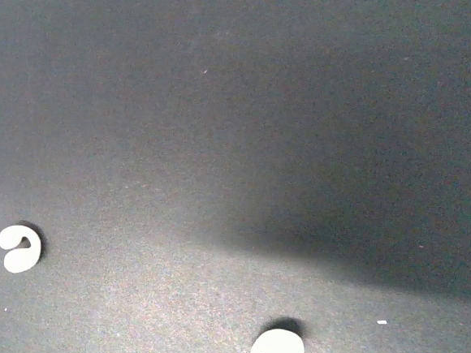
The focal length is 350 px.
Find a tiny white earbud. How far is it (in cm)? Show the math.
Position in the image: (21, 259)
Edge pixels: (15, 224), (26, 269)
Size in the image = √((26 - 15)² + (269 - 224)²) = 46 px
Real size ≈ 2.7 cm
Distance from the camera = focal length · real size / size in the image = 350 · 2.7 / 46 = 20.5 cm
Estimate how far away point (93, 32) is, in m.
0.19
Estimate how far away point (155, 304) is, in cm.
18.3
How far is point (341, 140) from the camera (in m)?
0.15
